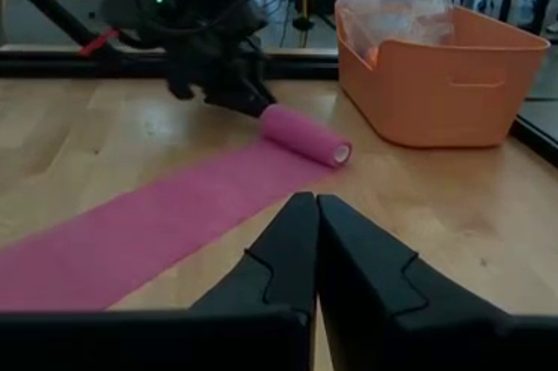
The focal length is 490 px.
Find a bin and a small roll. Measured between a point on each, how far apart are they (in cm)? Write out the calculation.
Bin: pixel (439, 94), depth ≈ 50.3 cm
Small roll: pixel (288, 128), depth ≈ 51.1 cm
Gap in the image plane ≈ 15.9 cm
Depth gap = 51.1 − 50.3 = 0.8 cm
Distance = √(gap in the image plane² + depth gap²) = √(15.9² + 0.8²) = 15.9 cm
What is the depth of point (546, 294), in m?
0.336
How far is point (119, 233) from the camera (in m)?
0.379
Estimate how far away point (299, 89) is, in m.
0.699
